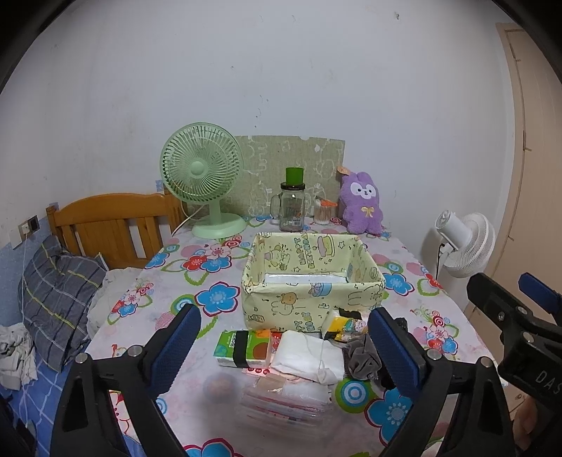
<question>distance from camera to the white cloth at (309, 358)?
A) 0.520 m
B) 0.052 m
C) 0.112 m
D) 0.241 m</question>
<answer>D</answer>
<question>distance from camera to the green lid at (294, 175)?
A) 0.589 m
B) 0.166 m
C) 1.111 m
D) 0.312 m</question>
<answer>A</answer>
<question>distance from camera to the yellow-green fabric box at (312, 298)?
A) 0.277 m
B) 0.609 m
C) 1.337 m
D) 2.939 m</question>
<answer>A</answer>
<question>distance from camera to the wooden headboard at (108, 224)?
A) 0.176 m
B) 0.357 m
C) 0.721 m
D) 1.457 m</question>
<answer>C</answer>
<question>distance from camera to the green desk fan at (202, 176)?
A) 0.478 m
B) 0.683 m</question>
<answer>A</answer>
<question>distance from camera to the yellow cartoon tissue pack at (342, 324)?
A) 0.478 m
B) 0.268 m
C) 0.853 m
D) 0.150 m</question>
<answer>B</answer>
